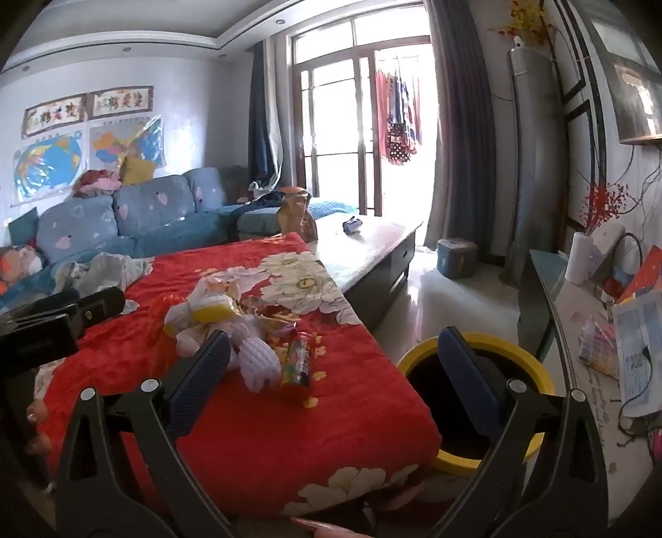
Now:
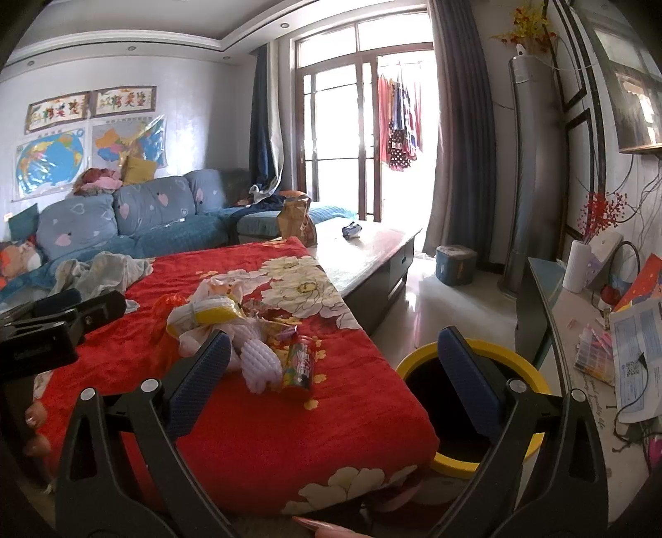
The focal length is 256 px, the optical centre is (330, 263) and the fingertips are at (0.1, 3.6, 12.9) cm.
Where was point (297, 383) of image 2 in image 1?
[296, 381]
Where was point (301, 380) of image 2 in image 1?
[300, 378]
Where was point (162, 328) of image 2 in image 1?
[159, 328]
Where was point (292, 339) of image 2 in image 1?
[291, 336]
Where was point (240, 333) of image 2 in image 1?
[238, 331]
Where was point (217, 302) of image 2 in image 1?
[214, 300]
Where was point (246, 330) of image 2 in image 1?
[244, 328]
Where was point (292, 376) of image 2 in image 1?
[291, 374]
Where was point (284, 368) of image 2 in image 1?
[282, 366]
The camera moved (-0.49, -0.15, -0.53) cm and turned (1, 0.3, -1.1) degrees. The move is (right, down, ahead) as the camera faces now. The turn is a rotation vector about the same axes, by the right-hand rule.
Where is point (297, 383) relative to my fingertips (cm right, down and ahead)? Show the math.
Match in image 1: (296, 381)
Lens distortion: small
Corrected for the turn = (296, 381) rotated by (-1, -0.3, 1.1) degrees = (292, 386)
Shift in x = 292 - 297 = -5 px, too small to triangulate
Depth by eye ≈ 23.8 cm
Right of the camera ≈ -3.4 cm
Down from the camera ≈ 12.2 cm
Offset = (right, down, depth) - fingertips = (-3.4, 12.2, 23.8) - (0.1, 3.6, 12.9) = (-3.5, 8.6, 10.9) cm
Between the fingers? no
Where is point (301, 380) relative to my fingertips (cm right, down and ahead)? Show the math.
Match in image 1: (300, 378)
Lens distortion: small
Corrected for the turn = (300, 378) rotated by (-1, -0.3, 1.1) degrees = (296, 383)
Shift in x = 296 - 301 = -5 px, too small to triangulate
Depth by eye ≈ 24.5 cm
Right of the camera ≈ -3.0 cm
Down from the camera ≈ 12.1 cm
Offset = (right, down, depth) - fingertips = (-3.0, 12.1, 24.5) - (0.1, 3.6, 12.9) = (-3.1, 8.5, 11.6) cm
Between the fingers? no
